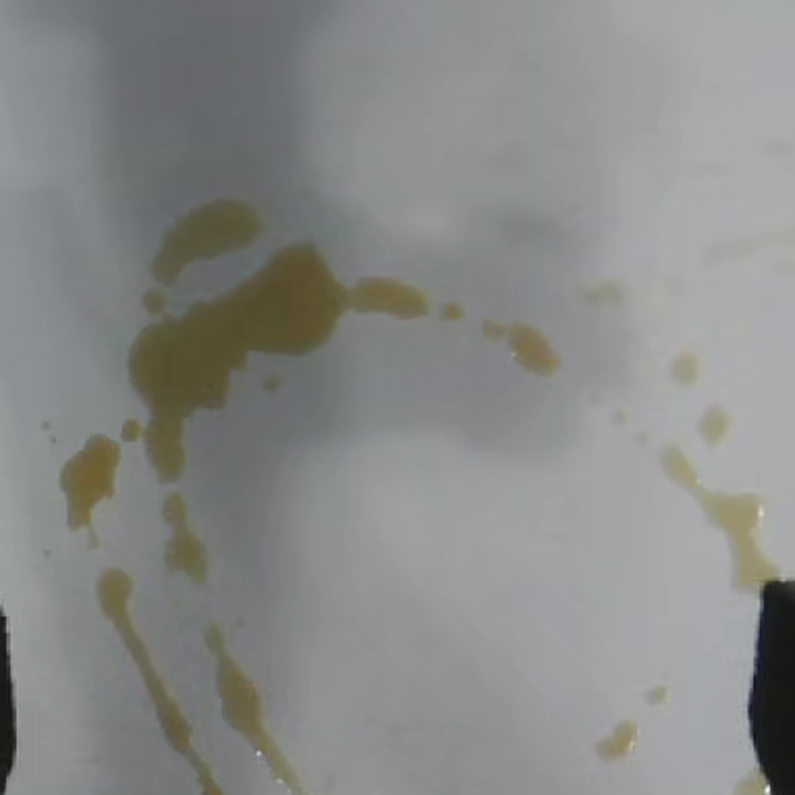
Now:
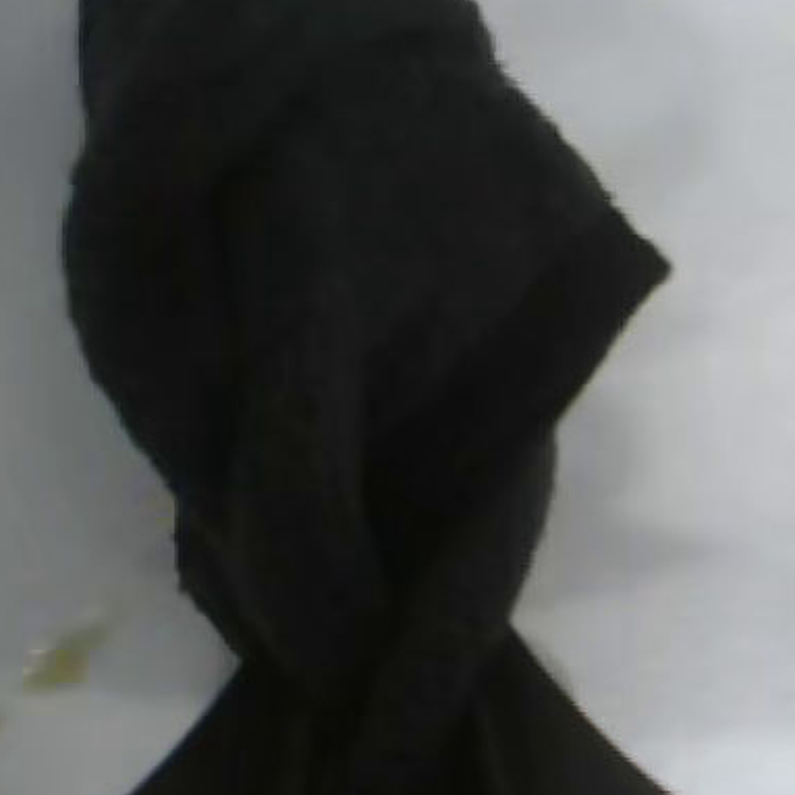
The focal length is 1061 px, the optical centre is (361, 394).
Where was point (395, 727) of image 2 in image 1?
out of view
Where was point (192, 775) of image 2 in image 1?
on the gripper
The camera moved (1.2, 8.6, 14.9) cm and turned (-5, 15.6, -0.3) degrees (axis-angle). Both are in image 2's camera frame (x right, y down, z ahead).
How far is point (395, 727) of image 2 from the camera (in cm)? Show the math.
Same point in image 1: out of view, so can't triangulate
Depth ≈ 9.0 cm
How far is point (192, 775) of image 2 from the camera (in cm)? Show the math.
Same point in image 1: it moves with the camera, so can't triangulate
Depth ≈ 7.8 cm
